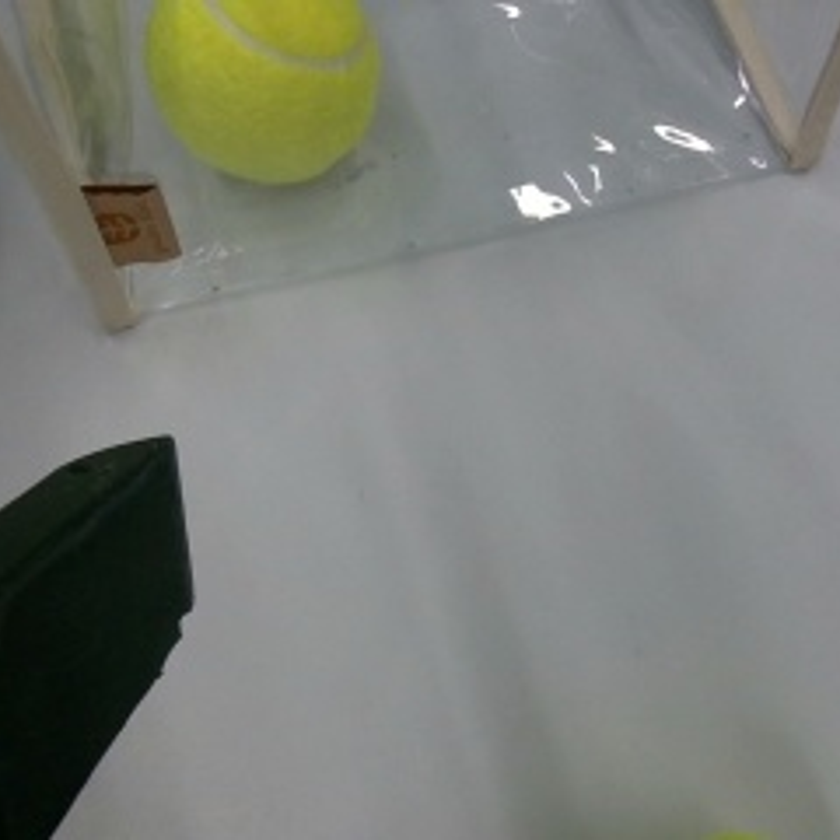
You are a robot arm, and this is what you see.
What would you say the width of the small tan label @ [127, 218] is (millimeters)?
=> Something like 18 millimeters.
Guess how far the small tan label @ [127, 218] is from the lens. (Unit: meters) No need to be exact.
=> Roughly 0.19 meters.
